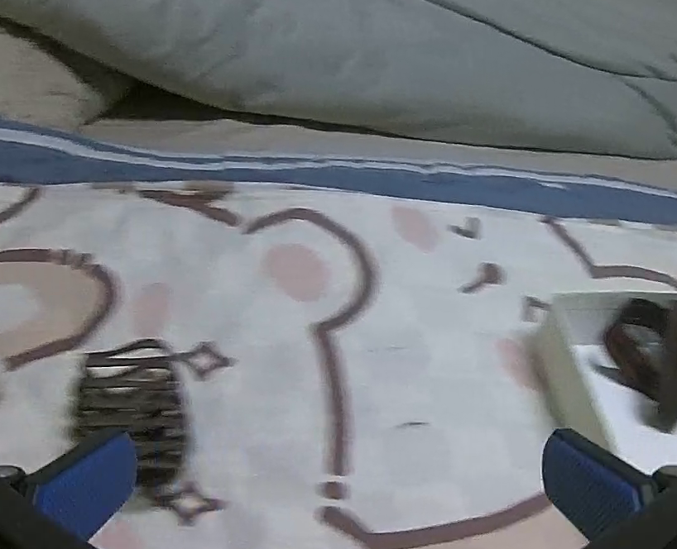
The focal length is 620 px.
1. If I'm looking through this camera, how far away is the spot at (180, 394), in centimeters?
Somewhere near 32.1 cm.
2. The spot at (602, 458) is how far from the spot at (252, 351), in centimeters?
My estimate is 29.9 cm.
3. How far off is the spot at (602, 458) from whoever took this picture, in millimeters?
About 113 mm from the camera.
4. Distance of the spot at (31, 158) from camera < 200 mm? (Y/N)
N
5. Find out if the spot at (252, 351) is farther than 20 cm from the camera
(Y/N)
Y
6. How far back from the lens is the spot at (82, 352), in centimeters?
Somewhere near 36.7 cm.
